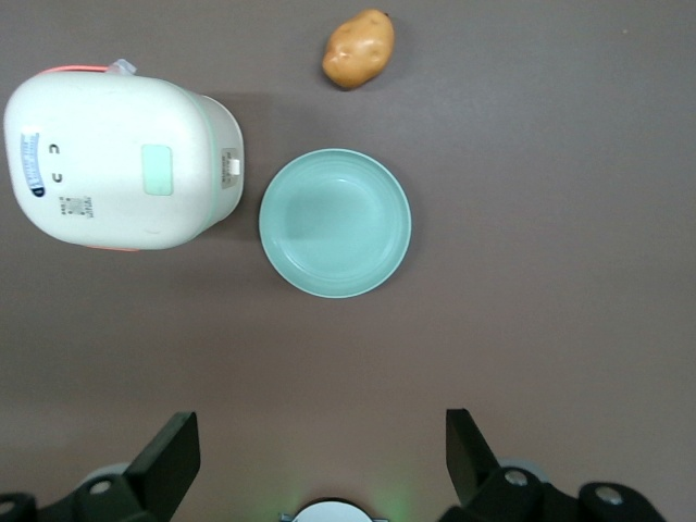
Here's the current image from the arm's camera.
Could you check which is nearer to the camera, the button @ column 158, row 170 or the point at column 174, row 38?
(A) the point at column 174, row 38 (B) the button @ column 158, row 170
(B) the button @ column 158, row 170
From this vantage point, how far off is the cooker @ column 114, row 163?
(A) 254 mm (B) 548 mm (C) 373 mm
(C) 373 mm
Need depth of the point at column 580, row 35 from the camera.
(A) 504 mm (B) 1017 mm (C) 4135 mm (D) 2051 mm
(A) 504 mm
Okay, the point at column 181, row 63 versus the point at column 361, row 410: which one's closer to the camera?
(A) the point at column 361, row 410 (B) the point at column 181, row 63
(B) the point at column 181, row 63
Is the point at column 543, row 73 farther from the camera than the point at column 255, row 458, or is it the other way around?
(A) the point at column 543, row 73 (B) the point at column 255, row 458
(B) the point at column 255, row 458
